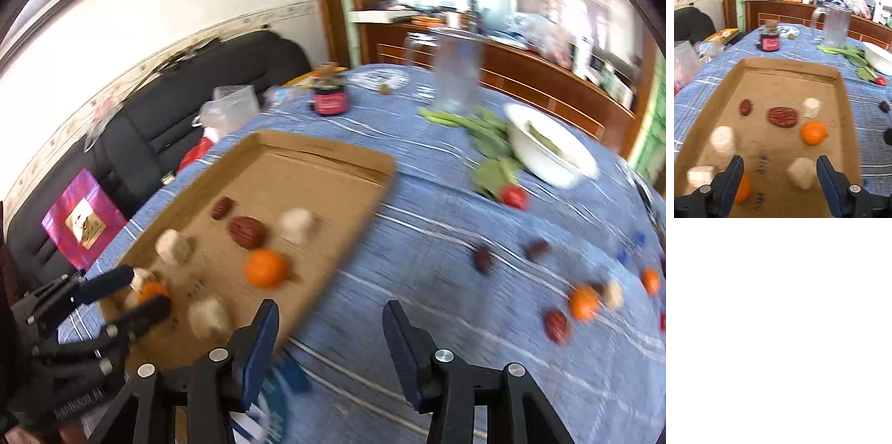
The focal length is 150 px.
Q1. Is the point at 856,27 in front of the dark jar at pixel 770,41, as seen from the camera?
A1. no

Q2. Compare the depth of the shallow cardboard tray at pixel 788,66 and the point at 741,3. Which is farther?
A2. the point at 741,3

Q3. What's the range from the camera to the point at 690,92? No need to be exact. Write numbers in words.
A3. twenty-six centimetres

